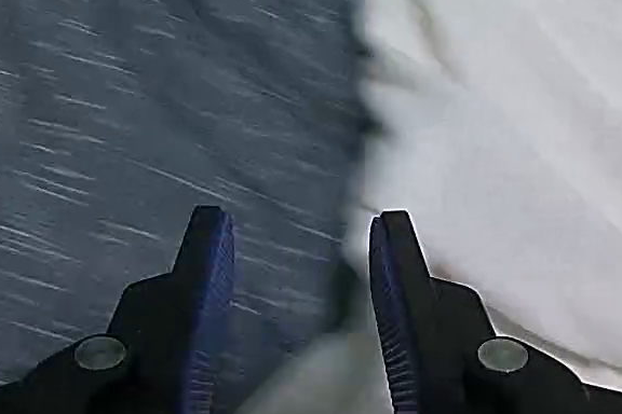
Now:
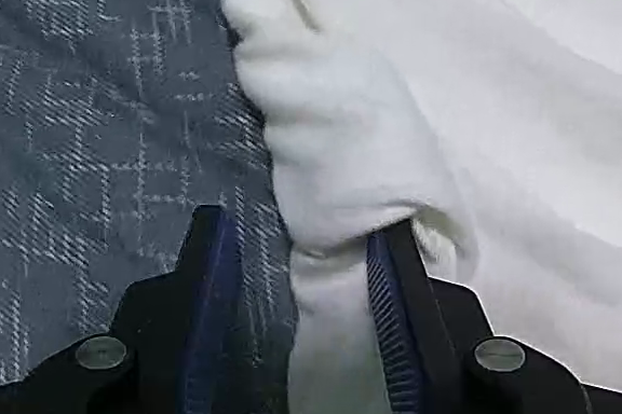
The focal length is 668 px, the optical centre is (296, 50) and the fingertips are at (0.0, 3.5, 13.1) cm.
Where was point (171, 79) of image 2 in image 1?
[315, 73]
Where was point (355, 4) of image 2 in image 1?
[464, 46]
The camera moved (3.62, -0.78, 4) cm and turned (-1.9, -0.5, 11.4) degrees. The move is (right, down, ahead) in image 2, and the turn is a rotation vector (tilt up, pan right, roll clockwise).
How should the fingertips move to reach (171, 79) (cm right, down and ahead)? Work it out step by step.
Match in image 1: (315, 73)
Lens distortion: small
With the camera's turn undone = (315, 73) rotated by (1.9, 0.5, -11.4) degrees = (323, 46)
Disparity in x = 323 - 171 = 152 px
Pixels from centre = 323 - 296 = 27 px
Depth = (focal length * move right - pixels from centre * move ahead) / disparity = (668 * 3.62 - 27 * 4) / 152 = (2418.16 - 108) / 152 = 2310.16 / 152 = 15.2 cm
Right of the camera = (x - centre x) * depth / focal length = (171 - 296) * 15.2 / 668 = -2.8 cm
Down from the camera = (y - centre y) * depth / focal length = (79 - 50) * 15.2 / 668 = 0.7 cm
From the fingertips = (right, down, depth) - fingertips = (-2.8, 0.7, 15.2) - (0.0, 3.5, 13.1) = (-2.8, -2.8, 2.1) cm
Between the fingers? no
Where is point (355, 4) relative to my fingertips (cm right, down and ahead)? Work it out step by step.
Match in image 1: (464, 46)
Lens distortion: small
With the camera's turn undone = (464, 46) rotated by (1.9, 0.5, -11.4) degrees = (464, -10)
Disparity in x = 464 - 355 = 109 px
Pixels from centre = 464 - 296 = 168 px
Depth = (focal length * move right - pixels from centre * move ahead) / disparity = (668 * 3.62 - 168 * 4) / 109 = (2418.16 - 672) / 109 = 1746.16 / 109 = 16.0 cm
Right of the camera = (x - centre x) * depth / focal length = (355 - 296) * 16.0 / 668 = 1.4 cm
Down from the camera = (y - centre y) * depth / focal length = (4 - 50) * 16.0 / 668 = -1.1 cm
From the fingertips = (right, down, depth) - fingertips = (1.4, -1.1, 16.0) - (0.0, 3.5, 13.1) = (1.4, -4.6, 2.9) cm
Between the fingers? no
